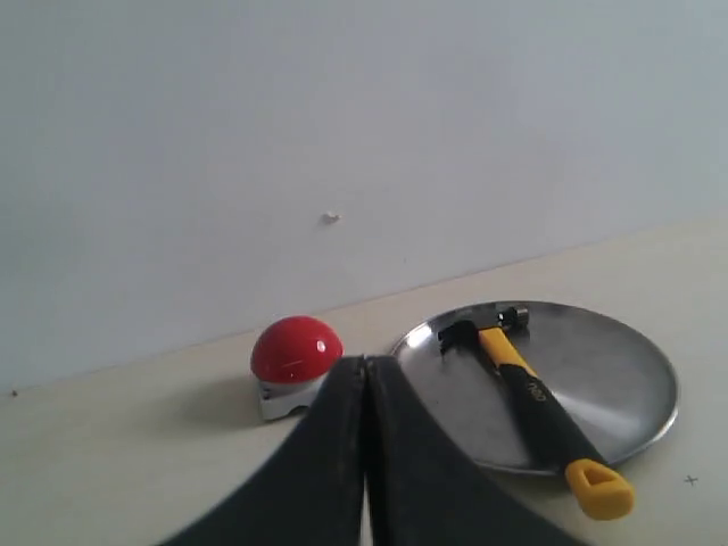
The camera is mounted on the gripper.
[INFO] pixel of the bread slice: Not in frame.
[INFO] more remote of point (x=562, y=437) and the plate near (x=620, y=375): The plate near (x=620, y=375).
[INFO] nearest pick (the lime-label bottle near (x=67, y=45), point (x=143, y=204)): Not in view.
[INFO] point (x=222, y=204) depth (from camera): 67.9 cm.
